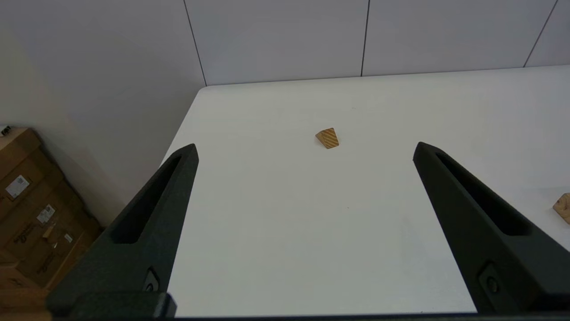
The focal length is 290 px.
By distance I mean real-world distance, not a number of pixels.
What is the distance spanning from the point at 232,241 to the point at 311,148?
223 mm

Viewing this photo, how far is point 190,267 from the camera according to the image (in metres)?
0.352

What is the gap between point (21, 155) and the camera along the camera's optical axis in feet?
2.905

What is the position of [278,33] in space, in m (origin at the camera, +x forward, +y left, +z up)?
(0.656, 0.025, 0.300)

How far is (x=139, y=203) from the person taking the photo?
0.089 meters

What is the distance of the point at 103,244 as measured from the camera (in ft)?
0.245

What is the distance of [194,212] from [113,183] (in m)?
0.808

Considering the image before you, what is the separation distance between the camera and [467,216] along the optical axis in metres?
0.085

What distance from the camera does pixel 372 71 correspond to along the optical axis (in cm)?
71.4

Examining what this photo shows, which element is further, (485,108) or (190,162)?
(485,108)

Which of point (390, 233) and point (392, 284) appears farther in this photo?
point (390, 233)

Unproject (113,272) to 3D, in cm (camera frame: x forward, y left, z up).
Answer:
(6.8, 4.2, -2.6)

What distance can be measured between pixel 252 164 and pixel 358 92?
0.326 metres

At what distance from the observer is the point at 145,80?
753mm

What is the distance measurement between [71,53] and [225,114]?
1.483 feet

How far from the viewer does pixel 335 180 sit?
1.485 ft

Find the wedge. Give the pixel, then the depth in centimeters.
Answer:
[328, 137], 52.7 centimeters

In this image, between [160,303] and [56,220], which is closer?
[160,303]

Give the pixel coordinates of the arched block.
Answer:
(563,207)
